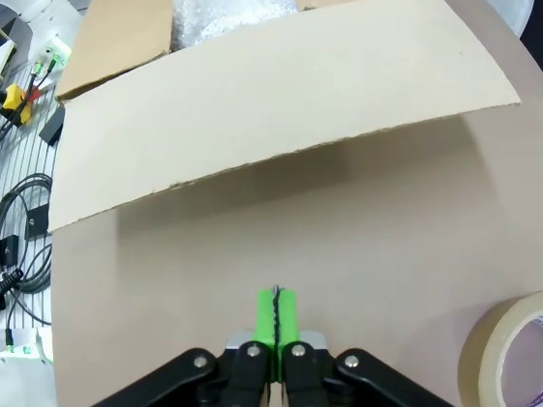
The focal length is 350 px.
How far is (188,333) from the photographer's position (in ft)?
0.899

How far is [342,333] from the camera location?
24.9 cm

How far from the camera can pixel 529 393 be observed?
19.1cm

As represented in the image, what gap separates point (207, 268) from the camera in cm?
29.2

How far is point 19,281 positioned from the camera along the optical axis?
0.495 m

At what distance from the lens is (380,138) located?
301 millimetres

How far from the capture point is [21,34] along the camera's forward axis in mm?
2564

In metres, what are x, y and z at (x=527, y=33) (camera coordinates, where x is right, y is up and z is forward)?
(0.367, 0.244, 0.349)

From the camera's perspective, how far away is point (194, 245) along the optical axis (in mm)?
303

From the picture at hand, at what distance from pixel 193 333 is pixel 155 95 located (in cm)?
19.5

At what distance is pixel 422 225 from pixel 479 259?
5.7 cm

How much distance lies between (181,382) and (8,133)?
0.929 meters

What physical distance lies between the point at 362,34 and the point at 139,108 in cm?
16.9

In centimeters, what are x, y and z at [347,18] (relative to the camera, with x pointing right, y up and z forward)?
(5.7, 13.6, 22.6)

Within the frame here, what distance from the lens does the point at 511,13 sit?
36.4 cm

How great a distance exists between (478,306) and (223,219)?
0.230 metres

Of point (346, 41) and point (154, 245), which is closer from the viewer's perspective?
point (346, 41)

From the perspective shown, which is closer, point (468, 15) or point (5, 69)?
point (468, 15)

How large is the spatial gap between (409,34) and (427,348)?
0.755 feet

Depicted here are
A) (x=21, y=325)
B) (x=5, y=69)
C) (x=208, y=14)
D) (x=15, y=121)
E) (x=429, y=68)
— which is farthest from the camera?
(x=5, y=69)

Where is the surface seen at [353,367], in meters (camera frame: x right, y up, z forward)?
(0.025, -0.048, 0.093)

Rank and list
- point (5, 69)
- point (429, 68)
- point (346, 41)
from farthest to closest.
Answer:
point (5, 69) > point (346, 41) > point (429, 68)

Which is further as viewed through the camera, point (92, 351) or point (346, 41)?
point (92, 351)
